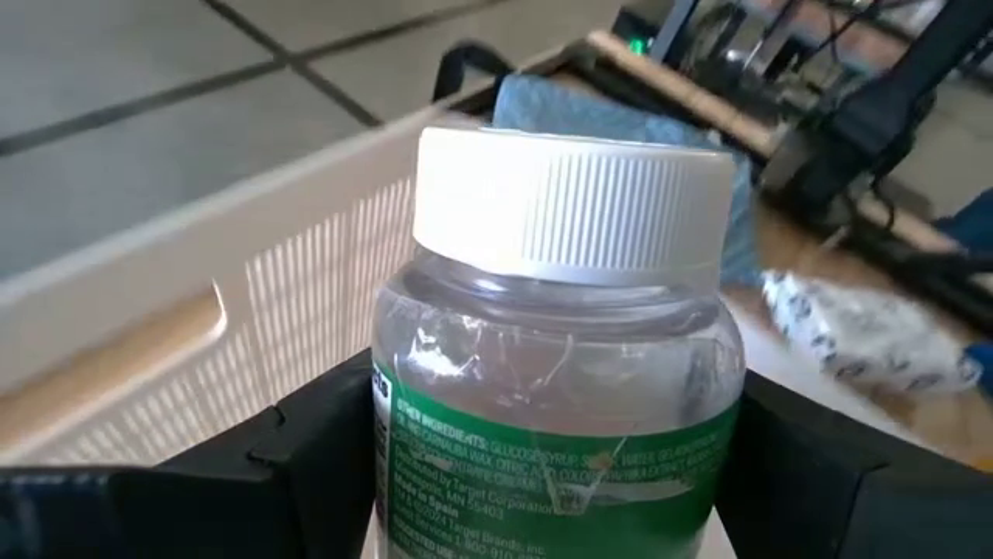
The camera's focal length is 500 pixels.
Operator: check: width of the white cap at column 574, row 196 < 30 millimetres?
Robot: yes
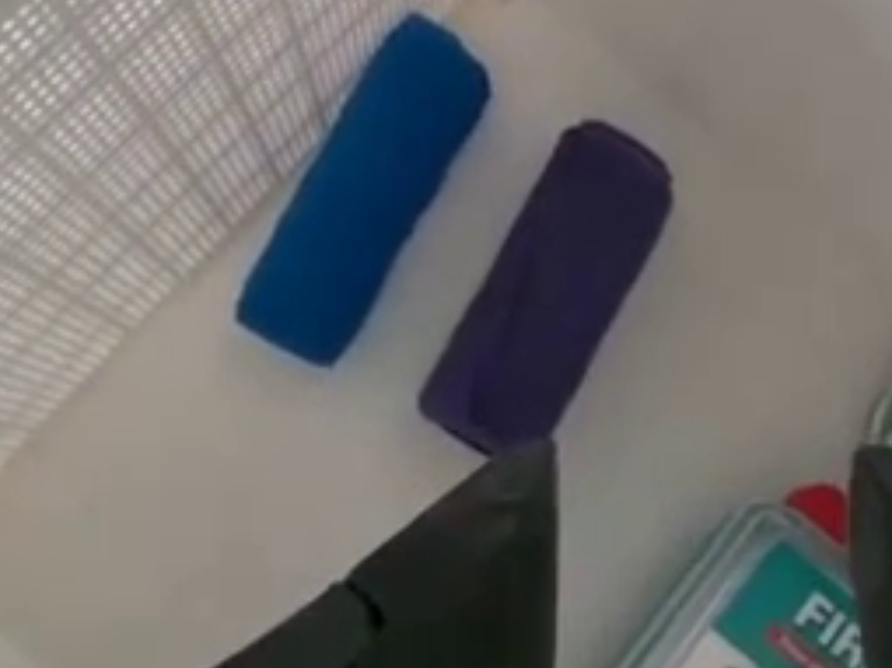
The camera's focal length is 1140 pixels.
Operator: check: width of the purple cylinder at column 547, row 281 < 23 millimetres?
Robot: no
